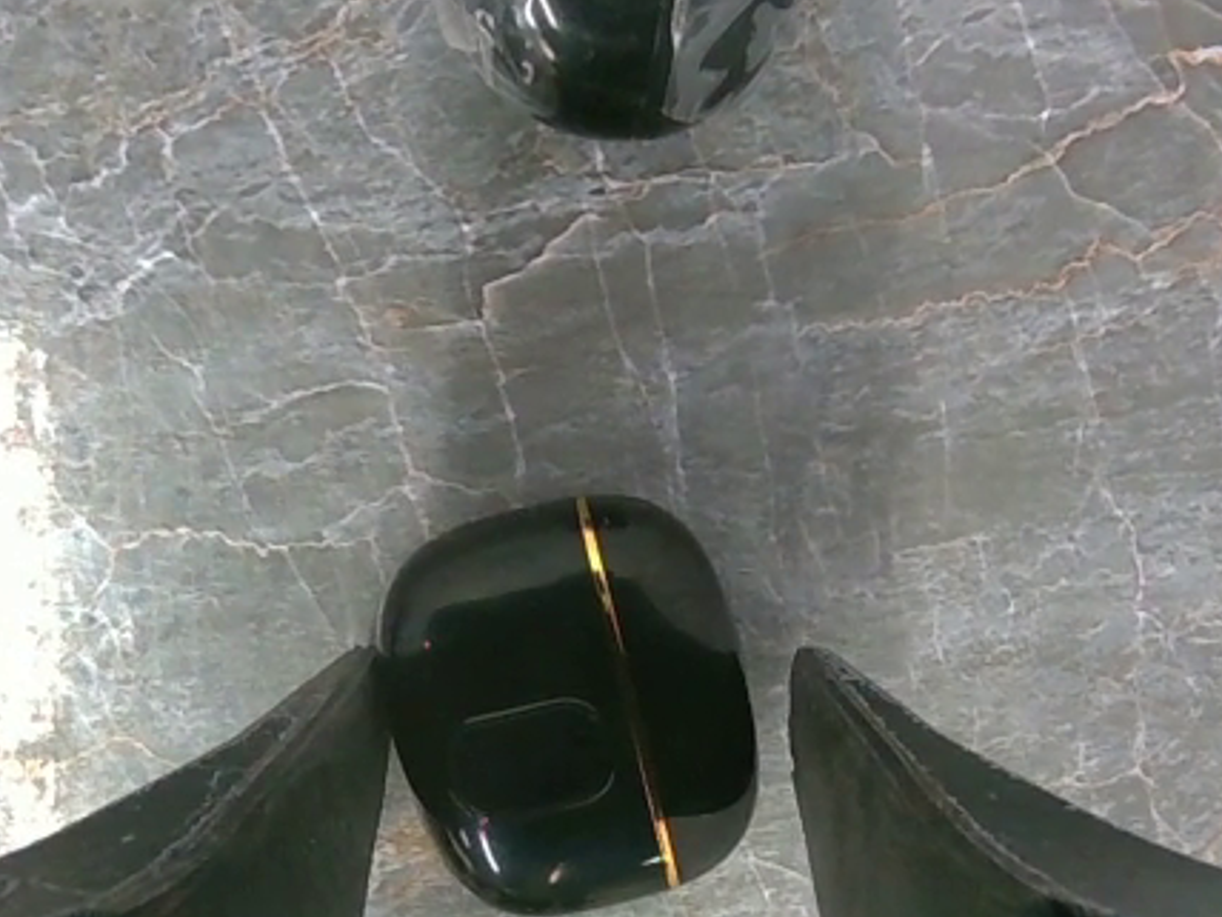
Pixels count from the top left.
The glossy black charging case at <561, 661> measures 4 cm across.
